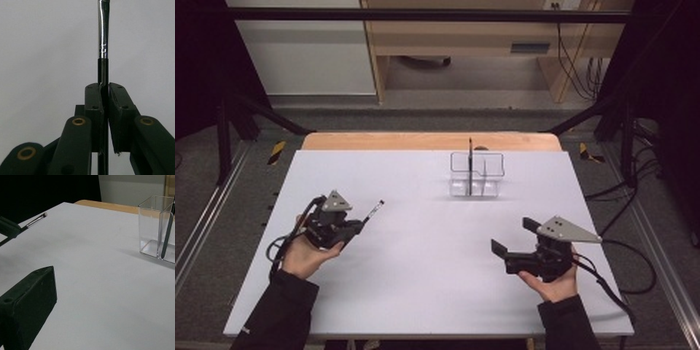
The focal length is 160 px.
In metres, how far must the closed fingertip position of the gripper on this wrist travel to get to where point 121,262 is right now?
0.212

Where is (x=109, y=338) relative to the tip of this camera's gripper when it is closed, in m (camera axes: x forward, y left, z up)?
(0.097, -0.003, -0.093)

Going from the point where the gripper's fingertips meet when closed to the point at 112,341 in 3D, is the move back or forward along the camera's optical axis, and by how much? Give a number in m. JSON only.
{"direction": "forward", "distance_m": 0.092}

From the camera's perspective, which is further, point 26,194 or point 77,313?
point 26,194

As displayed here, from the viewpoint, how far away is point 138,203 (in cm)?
155.9

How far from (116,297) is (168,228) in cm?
14.2

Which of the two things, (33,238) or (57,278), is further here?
(33,238)

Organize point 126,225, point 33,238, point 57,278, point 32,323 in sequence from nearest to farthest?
point 32,323 → point 57,278 → point 126,225 → point 33,238

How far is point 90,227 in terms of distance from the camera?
46.1 centimetres

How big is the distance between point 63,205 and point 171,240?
508 millimetres

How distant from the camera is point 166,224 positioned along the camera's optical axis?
243mm

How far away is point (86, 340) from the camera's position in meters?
0.212

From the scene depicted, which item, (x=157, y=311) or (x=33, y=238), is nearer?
(x=157, y=311)

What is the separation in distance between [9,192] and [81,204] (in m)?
0.842

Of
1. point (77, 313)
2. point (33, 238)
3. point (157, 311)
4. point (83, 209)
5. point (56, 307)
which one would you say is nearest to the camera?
point (157, 311)

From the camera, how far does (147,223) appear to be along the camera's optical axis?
0.881ft

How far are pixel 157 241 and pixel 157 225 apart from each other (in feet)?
0.107

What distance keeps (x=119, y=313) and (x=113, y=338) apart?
36 mm

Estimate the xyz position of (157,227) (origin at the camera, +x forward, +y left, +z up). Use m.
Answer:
(0.259, -0.120, 0.060)

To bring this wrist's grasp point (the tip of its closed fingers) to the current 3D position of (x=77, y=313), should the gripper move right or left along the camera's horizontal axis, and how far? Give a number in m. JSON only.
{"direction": "left", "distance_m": 0.040}

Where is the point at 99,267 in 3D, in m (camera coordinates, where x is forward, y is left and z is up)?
(0.318, -0.025, -0.011)

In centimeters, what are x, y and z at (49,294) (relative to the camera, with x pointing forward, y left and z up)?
(8.6, 1.9, -1.7)

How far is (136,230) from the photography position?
1.312 feet

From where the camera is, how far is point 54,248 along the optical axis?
16.25 inches

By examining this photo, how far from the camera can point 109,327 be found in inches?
8.55

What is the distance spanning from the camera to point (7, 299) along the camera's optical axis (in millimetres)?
65

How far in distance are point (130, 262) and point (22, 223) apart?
0.443 meters
